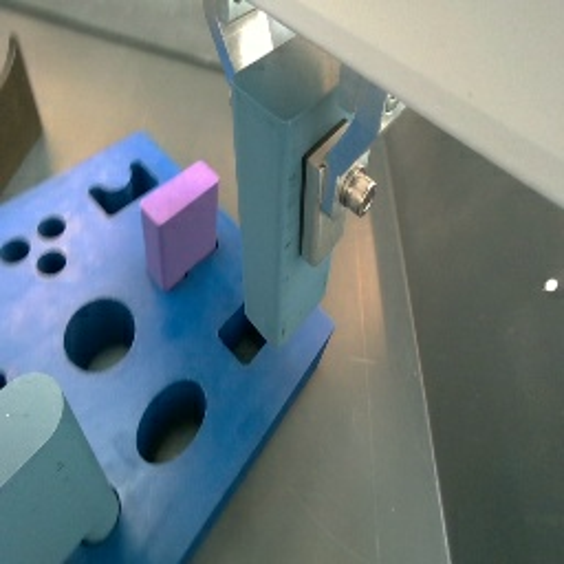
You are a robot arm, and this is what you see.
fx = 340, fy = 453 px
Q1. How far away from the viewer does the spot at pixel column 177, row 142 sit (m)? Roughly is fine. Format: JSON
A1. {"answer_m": 0.41}

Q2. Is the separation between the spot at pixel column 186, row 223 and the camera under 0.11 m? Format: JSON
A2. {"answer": false}

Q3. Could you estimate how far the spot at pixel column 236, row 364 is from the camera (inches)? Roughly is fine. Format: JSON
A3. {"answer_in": 9}

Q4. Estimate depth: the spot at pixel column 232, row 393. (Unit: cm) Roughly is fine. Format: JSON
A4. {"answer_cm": 22}

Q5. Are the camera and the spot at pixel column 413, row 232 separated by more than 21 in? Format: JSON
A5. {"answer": false}

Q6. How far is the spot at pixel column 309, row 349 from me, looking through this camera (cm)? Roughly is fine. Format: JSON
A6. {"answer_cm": 25}

